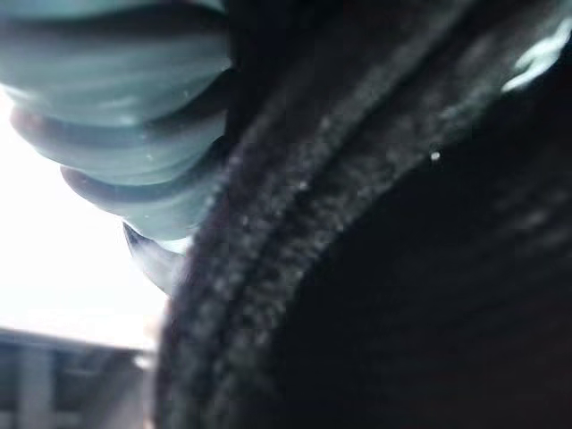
**Which sits in front relative to the camera, the point at (226, 253) or the point at (448, 157)?**
The point at (226, 253) is nearer.

**i need the depth for the point at (268, 114)
Measure in centimetres.**
Its depth is about 8.1 centimeters.

**the depth at the point at (348, 164)? Measure in centimetres.**
The camera is 8.2 centimeters from the point at (348, 164).

